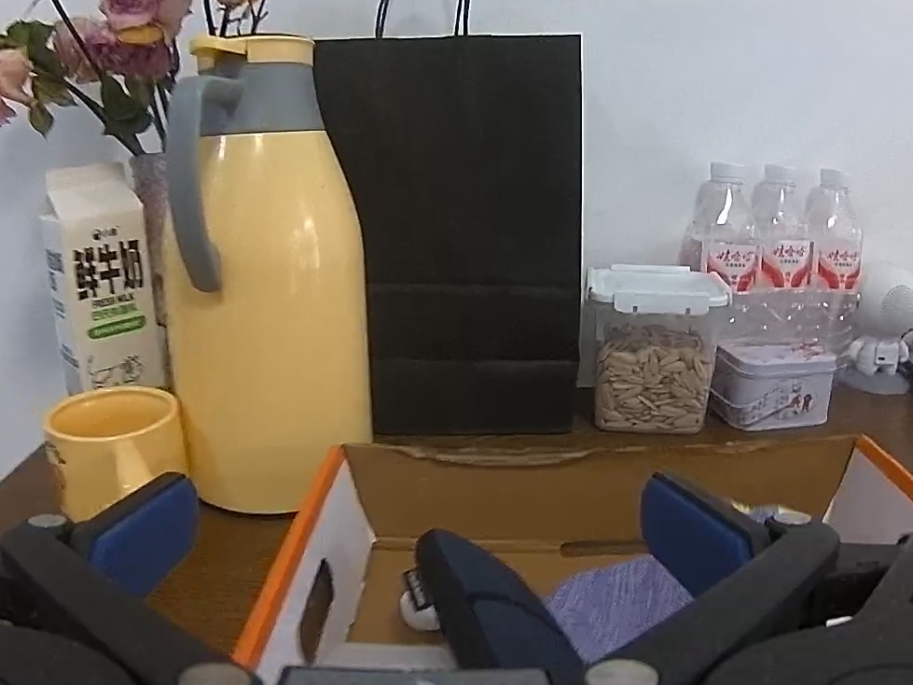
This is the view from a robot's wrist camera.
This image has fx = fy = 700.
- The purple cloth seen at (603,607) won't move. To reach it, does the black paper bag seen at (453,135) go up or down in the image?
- down
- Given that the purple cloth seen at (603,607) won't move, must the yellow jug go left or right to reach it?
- right
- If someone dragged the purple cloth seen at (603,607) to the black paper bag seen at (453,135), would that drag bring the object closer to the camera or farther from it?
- farther
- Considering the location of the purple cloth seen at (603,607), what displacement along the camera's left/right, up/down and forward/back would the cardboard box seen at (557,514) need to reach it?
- right: 1.1 cm, then down: 2.8 cm, then back: 7.7 cm
